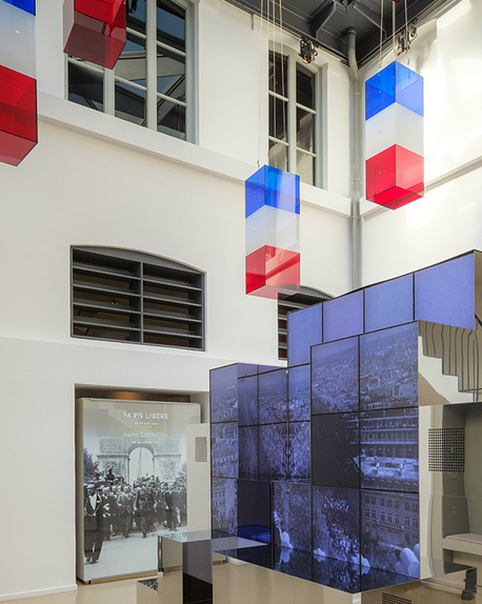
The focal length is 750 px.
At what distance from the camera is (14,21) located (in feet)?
19.0

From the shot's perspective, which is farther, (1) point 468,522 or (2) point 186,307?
(2) point 186,307

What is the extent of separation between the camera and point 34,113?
236 inches

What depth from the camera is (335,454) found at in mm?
5434

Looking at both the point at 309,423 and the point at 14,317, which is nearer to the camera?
the point at 309,423

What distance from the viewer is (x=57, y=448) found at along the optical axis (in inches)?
392

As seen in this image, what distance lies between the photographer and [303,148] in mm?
13696

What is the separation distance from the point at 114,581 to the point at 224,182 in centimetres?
588

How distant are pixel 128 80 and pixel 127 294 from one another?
3259mm

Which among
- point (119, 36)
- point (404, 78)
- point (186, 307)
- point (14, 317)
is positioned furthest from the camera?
point (186, 307)

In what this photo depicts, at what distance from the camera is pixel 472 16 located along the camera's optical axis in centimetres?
1151

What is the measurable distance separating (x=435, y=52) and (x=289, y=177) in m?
5.02

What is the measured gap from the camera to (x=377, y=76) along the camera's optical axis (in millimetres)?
8018

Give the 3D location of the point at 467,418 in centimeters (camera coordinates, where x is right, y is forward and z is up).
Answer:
(136, 451, -69)

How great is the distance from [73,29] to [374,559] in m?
4.71

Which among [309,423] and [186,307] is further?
[186,307]

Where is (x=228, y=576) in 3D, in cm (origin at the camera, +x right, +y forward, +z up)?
(-6, 575, -195)

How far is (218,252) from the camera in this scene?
39.1 feet

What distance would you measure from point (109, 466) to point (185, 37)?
22.0 feet

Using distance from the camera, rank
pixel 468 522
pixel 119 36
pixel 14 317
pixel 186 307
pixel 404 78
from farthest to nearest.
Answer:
pixel 186 307 > pixel 14 317 > pixel 404 78 > pixel 119 36 > pixel 468 522

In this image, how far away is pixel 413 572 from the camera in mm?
4671

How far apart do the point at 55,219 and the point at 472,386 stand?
684 cm

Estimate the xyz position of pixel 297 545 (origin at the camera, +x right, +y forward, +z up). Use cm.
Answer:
(45, 598, -183)
